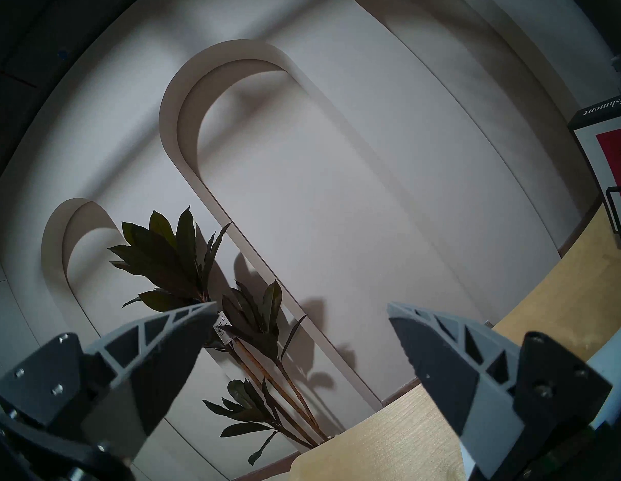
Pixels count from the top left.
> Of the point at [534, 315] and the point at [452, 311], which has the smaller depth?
The point at [534, 315].
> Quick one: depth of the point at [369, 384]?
Roughly 1.42 m.
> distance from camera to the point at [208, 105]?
Roughly 1.37 m.
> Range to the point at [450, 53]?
Roughly 1.26 m.
